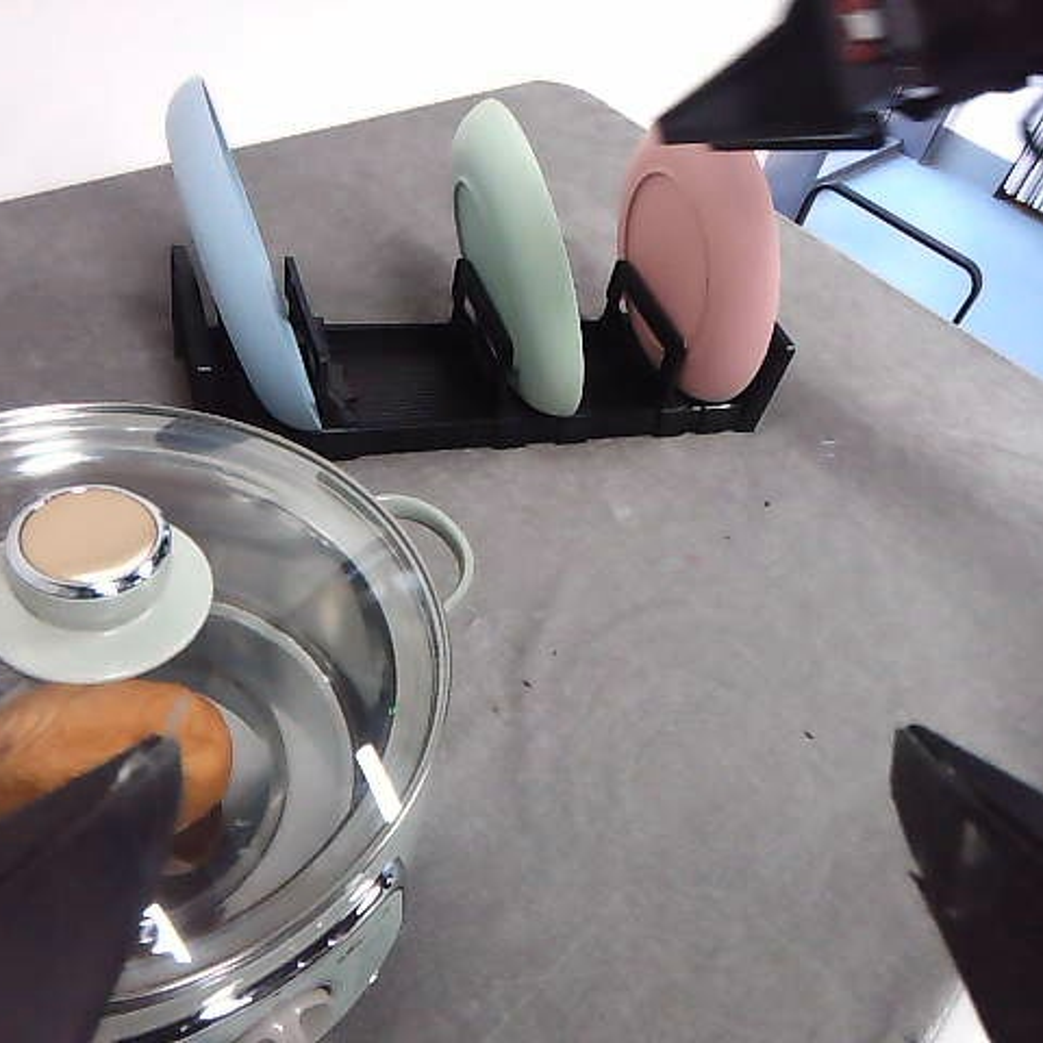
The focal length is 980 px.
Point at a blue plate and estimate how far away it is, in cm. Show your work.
Location: (220, 216)
Edges: (205, 272), (265, 251)
Span in pixels = √((265 − 205)² + (272 − 251)²) = 64 px
Real span ≈ 3.1 cm
Depth = focal length × real span / span in pixels = 980 × 3.1 / 64 = 47.5 cm
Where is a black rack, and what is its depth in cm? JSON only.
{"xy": [398, 385], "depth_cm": 69.3}
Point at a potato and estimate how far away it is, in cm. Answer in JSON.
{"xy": [46, 737], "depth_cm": 35.5}
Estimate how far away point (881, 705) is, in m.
0.600
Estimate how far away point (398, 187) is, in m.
0.893
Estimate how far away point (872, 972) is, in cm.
47.9
